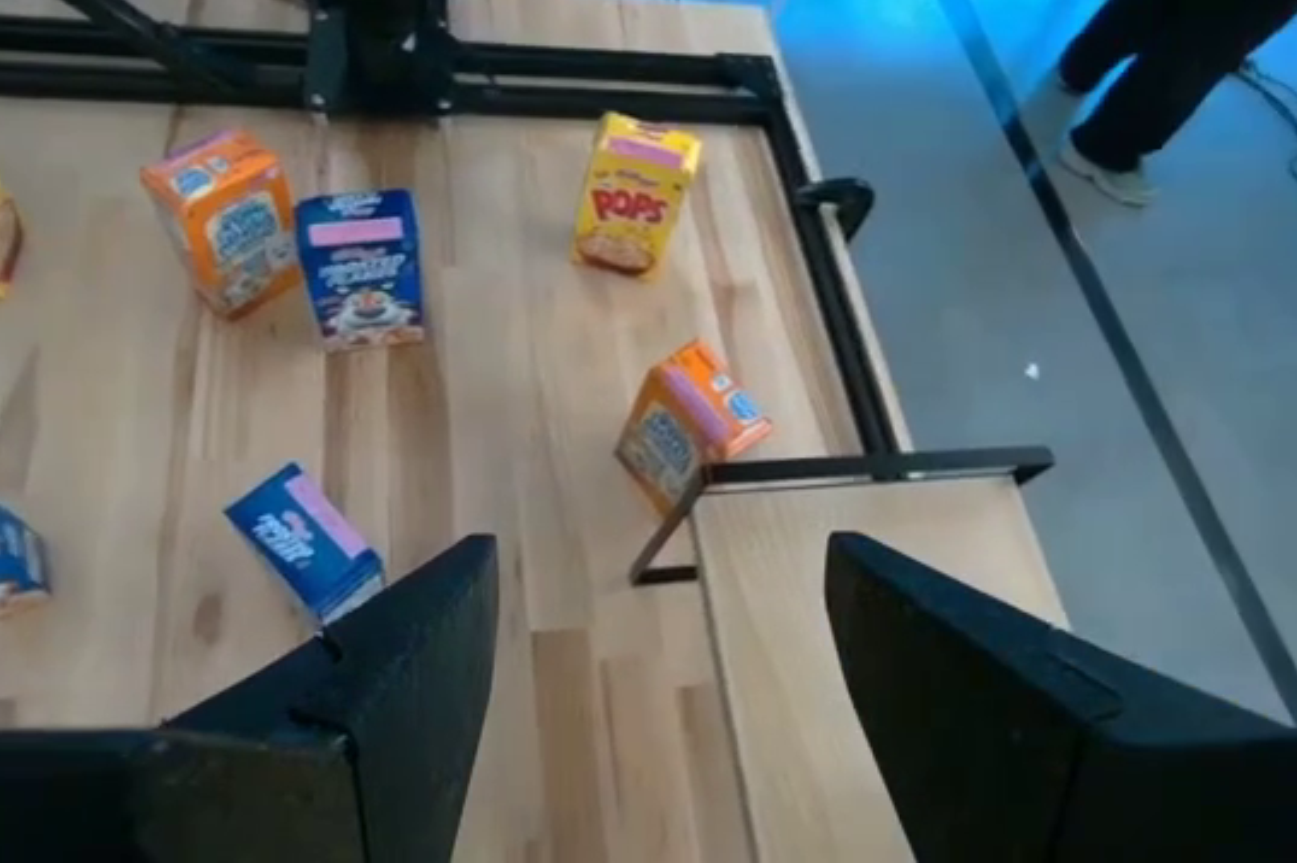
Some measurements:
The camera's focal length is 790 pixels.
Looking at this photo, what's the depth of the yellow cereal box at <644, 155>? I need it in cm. 55.6 centimeters
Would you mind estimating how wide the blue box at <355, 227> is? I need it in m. 0.073 meters
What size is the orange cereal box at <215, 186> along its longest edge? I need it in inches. 4.8 inches
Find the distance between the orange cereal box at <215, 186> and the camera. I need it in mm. 481 millimeters
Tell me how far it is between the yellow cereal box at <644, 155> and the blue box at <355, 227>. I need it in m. 0.210 meters
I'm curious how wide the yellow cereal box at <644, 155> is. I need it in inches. 2.8 inches
